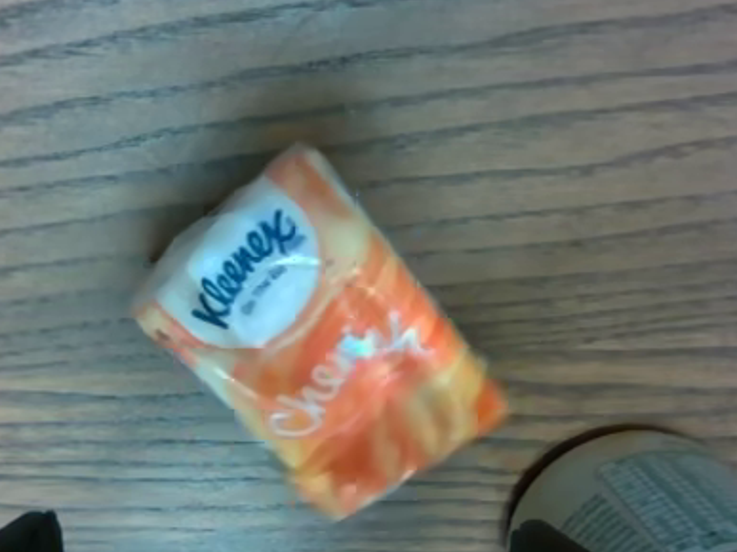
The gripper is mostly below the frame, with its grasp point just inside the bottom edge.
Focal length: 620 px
(1) Which way is the orange Kleenex tissue pack located at (x=324, y=334) from the hand, and how far along each of the hand's axes? Reply in plain English.
Solution: Travel 0.3 inches to the right, 0.6 inches up and 1.7 inches forward.
